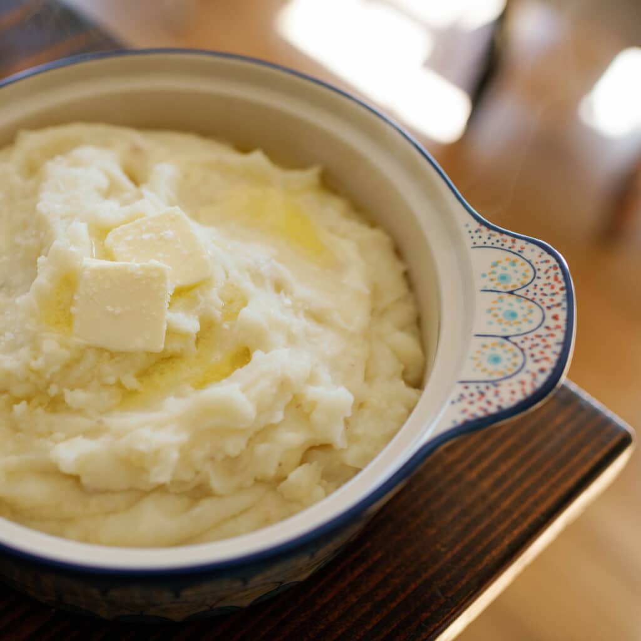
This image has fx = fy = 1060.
- how long is the thing, the pat of butter @ (162,245)
Answer in cm. Tell me briefly.
- The estimate for the length of the pat of butter @ (162,245) is 3.8 centimeters.
